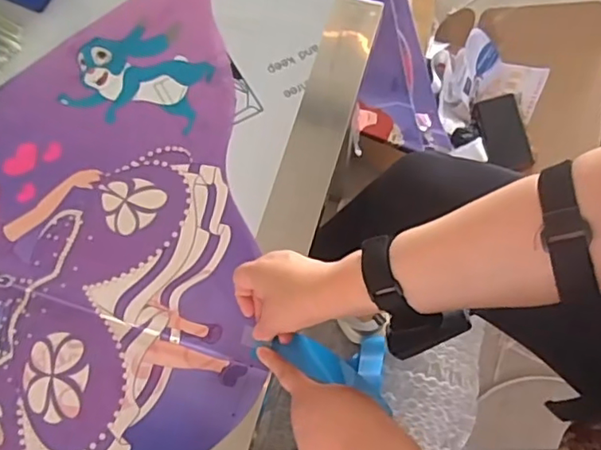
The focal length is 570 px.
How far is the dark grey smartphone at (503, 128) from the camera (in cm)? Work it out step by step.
Edges: (493, 97), (518, 173)
Actual size parallel to the image plane ≈ 15.3 cm
Apparent size = sqrt((518 - 493)^2 + (173 - 97)^2) = 80 px
Distance from the camera = focal length * actual size / apparent size = 570 * 15.3 / 80 = 109.0 cm
